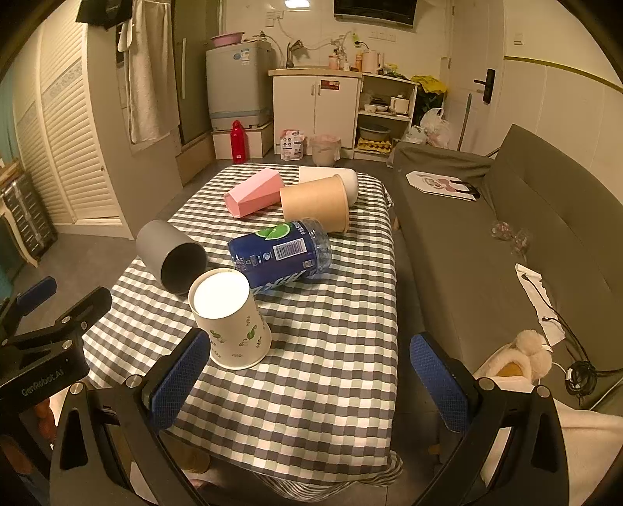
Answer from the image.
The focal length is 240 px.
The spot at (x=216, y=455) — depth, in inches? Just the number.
5.7

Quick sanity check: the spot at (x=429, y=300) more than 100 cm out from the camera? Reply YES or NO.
NO

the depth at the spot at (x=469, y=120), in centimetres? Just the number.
122.0

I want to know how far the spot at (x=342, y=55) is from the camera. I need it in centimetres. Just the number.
144.2

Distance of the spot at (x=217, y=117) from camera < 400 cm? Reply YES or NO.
YES

